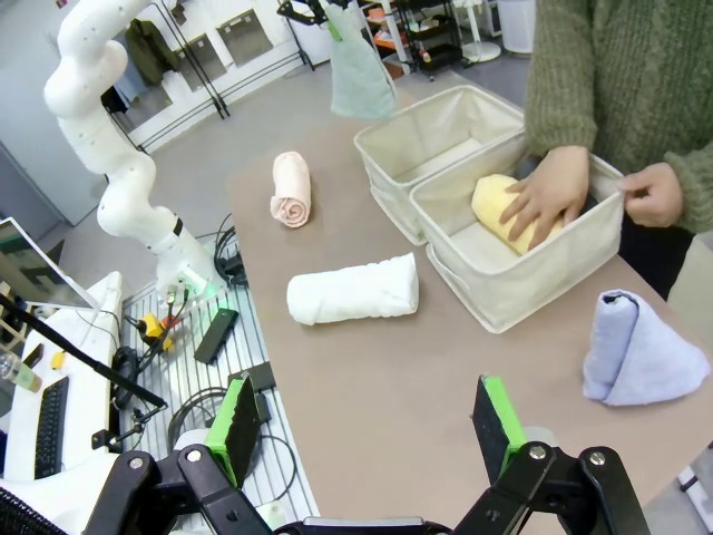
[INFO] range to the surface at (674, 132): 43.6 cm.
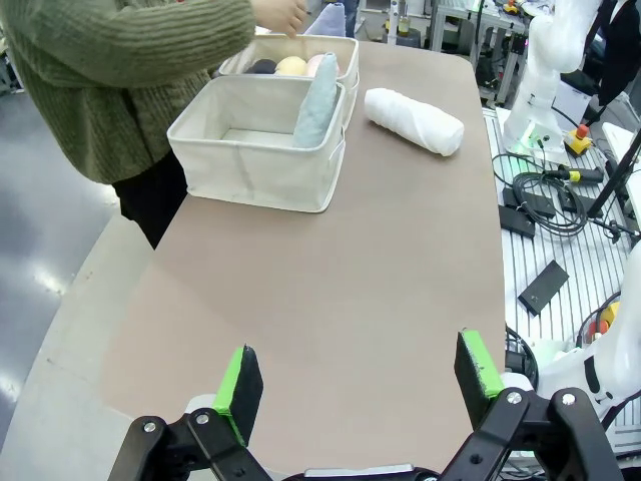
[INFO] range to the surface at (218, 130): 74.1 cm.
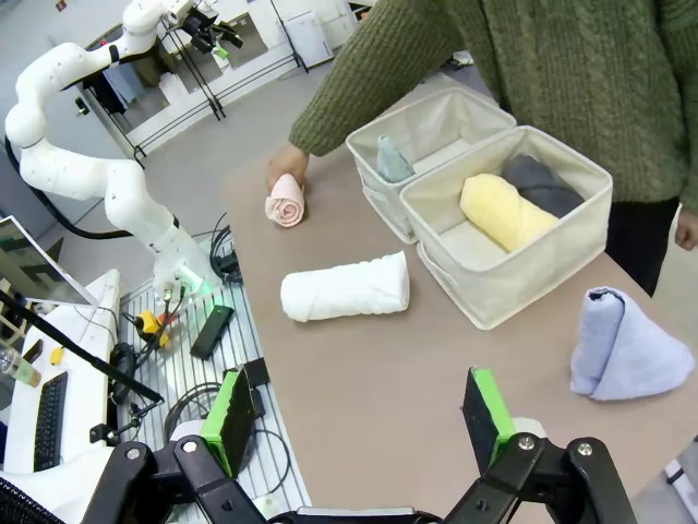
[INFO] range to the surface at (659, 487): 38.7 cm.
